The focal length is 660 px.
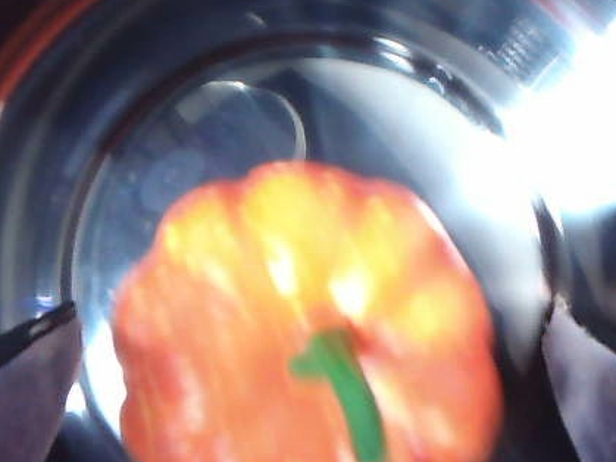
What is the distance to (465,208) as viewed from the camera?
0.464 feet

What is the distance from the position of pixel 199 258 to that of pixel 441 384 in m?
0.04

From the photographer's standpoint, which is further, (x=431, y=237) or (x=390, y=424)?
(x=431, y=237)

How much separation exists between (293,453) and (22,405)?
38 mm

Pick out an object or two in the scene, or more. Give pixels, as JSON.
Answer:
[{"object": "pumpkin", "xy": [305, 356]}]

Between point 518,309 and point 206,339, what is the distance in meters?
0.07

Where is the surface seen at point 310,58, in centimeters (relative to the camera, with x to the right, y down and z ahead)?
(0.1, -3.9, 14.9)

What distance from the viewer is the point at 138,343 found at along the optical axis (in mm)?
109

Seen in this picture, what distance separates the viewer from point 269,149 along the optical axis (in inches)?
5.79

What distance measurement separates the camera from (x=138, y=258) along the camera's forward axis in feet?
0.50

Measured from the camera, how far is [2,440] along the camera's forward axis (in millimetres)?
86

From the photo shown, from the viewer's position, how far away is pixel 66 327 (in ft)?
0.35

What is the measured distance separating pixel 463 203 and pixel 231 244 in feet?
0.19

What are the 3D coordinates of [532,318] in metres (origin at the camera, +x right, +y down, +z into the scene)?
(0.046, 0.018, 0.136)

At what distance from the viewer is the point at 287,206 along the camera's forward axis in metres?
0.11

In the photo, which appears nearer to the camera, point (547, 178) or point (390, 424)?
point (390, 424)

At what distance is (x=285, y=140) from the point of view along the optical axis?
0.484 feet

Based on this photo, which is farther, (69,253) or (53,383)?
(69,253)
